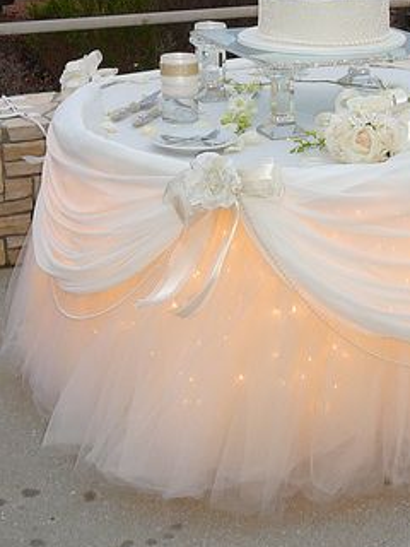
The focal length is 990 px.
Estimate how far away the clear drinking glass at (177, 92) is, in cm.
303.5
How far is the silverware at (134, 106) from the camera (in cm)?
334.5
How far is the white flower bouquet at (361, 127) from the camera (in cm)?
269.9
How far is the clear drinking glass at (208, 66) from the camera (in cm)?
356.1
